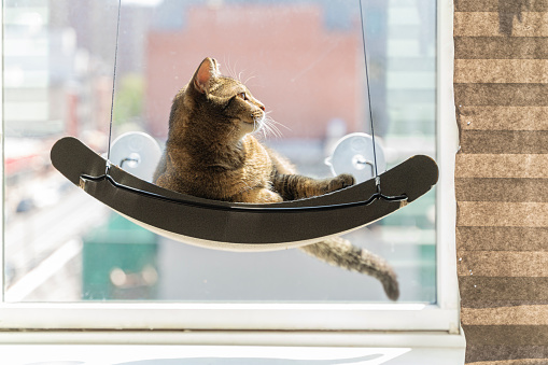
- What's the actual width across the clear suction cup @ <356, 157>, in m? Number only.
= 0.092
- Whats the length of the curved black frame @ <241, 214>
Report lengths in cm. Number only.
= 48.8
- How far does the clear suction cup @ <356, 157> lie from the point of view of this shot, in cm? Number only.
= 142.0
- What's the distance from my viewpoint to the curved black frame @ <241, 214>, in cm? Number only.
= 116.9
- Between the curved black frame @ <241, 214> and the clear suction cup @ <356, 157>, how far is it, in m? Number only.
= 0.315
